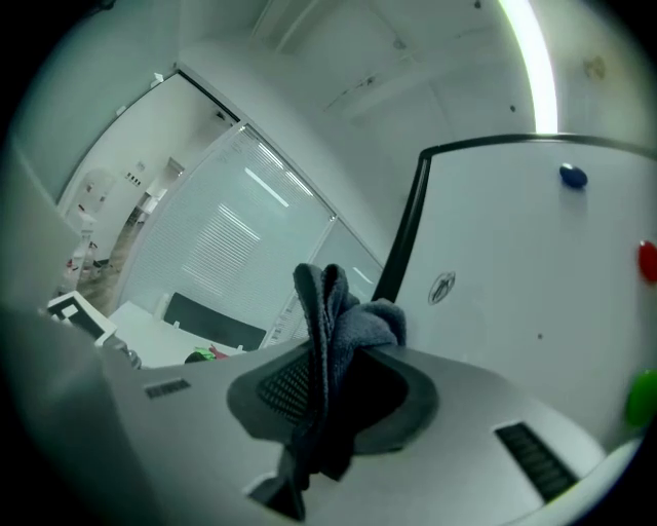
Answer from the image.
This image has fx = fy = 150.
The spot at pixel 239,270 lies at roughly 1118 mm from the camera.
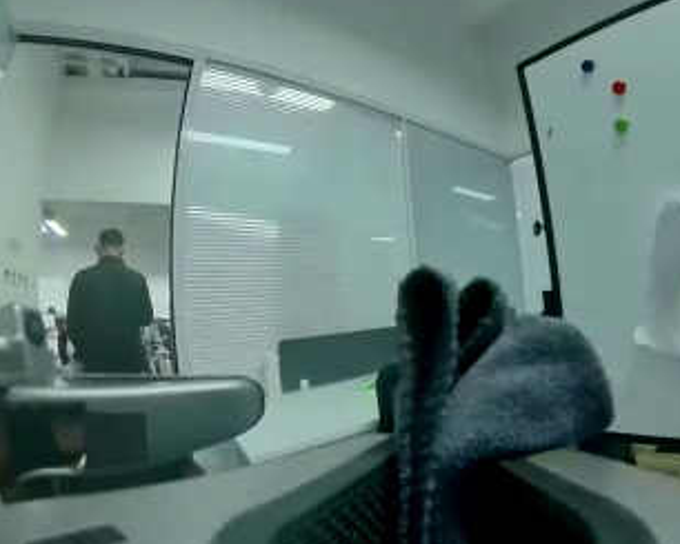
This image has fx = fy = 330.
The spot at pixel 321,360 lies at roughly 1691 mm from the camera.
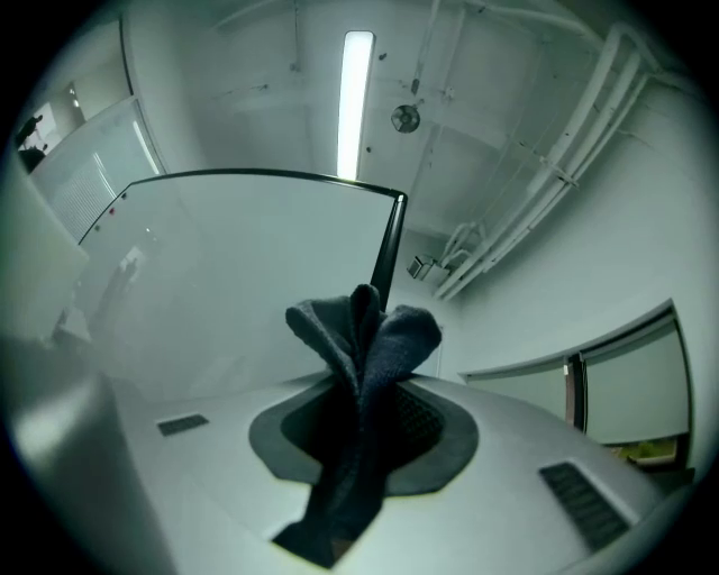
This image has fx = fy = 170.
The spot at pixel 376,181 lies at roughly 2114 mm from the camera.
